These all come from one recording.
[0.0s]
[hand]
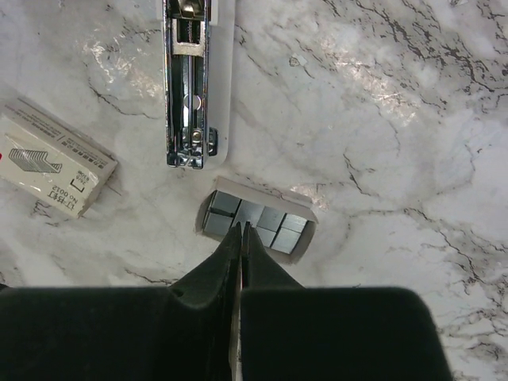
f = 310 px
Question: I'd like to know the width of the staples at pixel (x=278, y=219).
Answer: 1.1 centimetres.

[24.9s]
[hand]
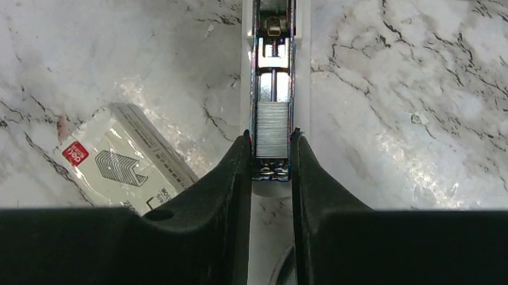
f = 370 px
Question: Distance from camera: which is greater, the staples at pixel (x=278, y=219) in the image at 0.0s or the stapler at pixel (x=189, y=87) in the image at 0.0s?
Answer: The staples.

